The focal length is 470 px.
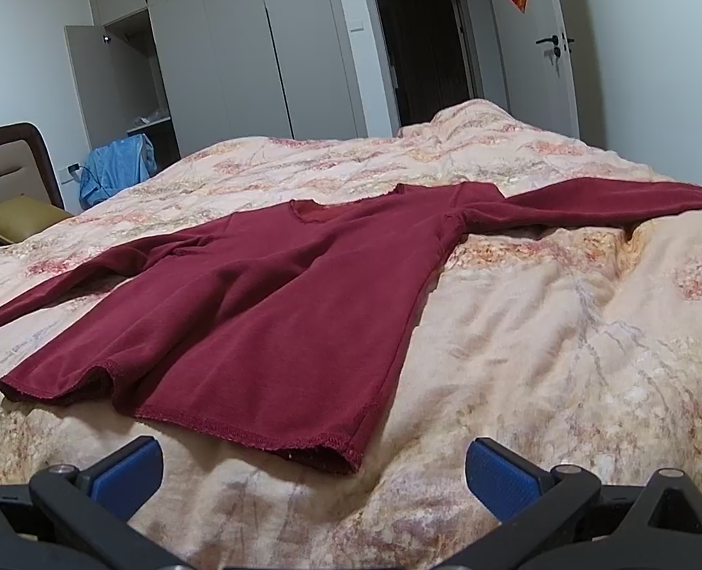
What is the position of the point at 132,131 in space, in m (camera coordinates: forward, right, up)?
(3.138, -1.599, 1.178)

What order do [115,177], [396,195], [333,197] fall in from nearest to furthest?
[396,195] → [333,197] → [115,177]

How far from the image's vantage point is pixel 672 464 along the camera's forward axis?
0.591 feet

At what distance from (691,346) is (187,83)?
10.921 ft

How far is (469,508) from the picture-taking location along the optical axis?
0.20 meters

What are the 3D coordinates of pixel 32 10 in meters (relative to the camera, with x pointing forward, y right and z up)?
(2.121, -1.951, 1.820)

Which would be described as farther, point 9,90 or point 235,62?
point 235,62

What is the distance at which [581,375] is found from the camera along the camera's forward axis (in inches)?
9.65

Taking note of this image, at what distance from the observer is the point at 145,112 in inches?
134.05

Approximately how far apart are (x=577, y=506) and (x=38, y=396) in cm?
37.8

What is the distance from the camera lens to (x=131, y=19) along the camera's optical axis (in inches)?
112.47

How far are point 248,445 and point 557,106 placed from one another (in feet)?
8.30

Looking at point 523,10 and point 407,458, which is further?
point 523,10

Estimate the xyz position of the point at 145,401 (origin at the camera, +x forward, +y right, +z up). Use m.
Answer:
(0.294, -0.140, -0.078)

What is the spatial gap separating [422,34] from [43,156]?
3579 millimetres

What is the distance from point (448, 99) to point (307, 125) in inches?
78.11

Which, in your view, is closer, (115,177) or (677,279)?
(677,279)

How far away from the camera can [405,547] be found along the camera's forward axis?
198 mm

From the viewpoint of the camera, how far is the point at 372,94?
2.93 metres

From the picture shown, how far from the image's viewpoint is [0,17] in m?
1.86

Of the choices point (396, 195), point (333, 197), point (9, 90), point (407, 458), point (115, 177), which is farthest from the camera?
point (115, 177)

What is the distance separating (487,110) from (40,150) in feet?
7.05

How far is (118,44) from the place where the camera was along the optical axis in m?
3.06
